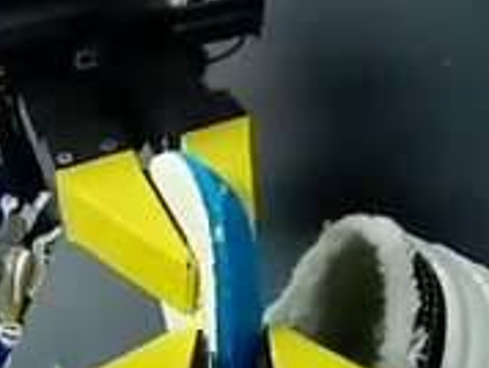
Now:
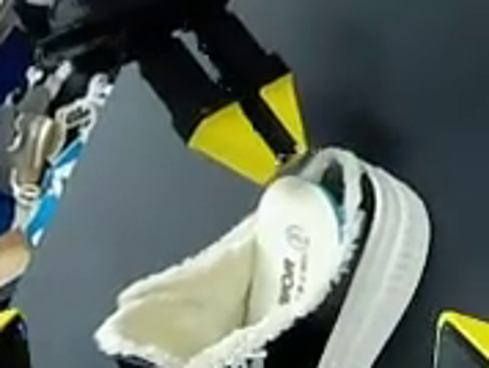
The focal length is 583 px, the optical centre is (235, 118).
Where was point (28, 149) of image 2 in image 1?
[6, 284]
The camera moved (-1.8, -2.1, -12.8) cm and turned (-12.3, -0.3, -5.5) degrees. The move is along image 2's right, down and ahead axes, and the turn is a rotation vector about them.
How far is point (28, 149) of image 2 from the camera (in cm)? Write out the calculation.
In image 1: (6, 284)
Lens distortion: too large to triangulate
Depth by eye ≈ 139.6 cm
